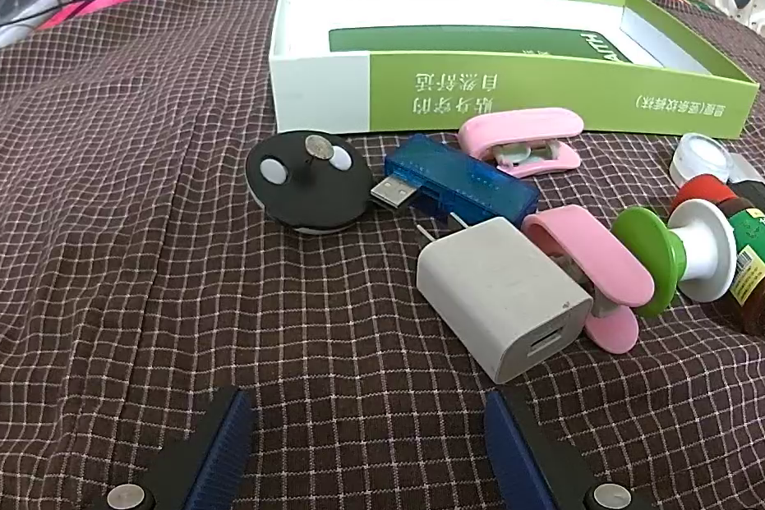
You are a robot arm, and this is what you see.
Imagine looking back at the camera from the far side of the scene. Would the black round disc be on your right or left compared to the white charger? right
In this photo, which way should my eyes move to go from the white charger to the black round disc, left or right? left
